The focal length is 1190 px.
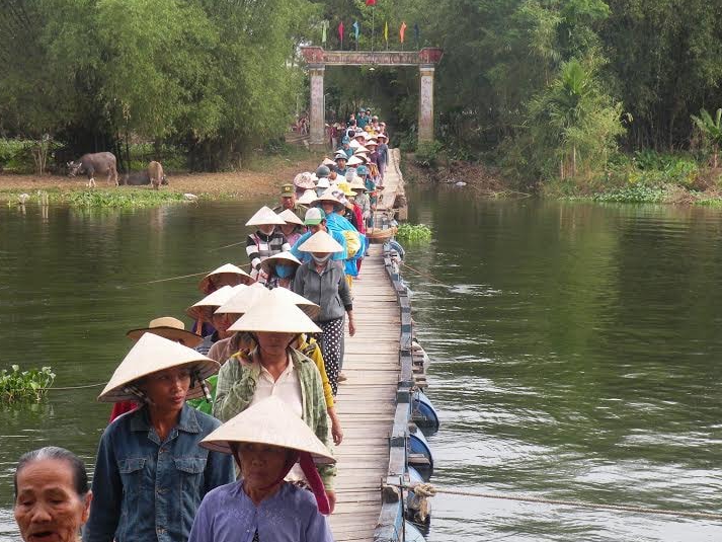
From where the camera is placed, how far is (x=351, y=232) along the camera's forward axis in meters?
11.0

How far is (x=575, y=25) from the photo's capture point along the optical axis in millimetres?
40877

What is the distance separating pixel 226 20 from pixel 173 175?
5.63 meters

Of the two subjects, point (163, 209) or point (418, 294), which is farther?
point (163, 209)

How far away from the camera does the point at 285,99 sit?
41.7m

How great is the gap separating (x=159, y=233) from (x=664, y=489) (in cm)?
1836

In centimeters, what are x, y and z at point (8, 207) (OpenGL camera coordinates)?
(-957, 173, -3209)

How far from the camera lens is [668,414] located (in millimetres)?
13053

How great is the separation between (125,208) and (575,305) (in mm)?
16837

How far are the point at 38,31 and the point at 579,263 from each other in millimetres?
20565

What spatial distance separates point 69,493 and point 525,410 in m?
10.5

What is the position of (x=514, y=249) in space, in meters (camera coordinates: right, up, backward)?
(3.38, 0.47, -26.13)

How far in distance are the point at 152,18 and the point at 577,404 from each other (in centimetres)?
2374

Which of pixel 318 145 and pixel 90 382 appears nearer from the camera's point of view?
pixel 90 382

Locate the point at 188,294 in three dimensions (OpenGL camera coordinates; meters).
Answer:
(-2.84, -0.38, -19.52)

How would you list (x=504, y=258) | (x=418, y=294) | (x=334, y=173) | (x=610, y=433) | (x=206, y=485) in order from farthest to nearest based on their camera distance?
(x=504, y=258), (x=418, y=294), (x=334, y=173), (x=610, y=433), (x=206, y=485)

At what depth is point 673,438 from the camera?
39.9ft

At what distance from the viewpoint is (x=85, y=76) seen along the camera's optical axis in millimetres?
36286

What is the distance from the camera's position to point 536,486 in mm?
10661

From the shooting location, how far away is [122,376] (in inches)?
166

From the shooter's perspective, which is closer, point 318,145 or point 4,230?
point 4,230

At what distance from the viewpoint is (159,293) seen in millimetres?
19572

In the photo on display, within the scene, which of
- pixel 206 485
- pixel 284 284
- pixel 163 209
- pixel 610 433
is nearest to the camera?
pixel 206 485
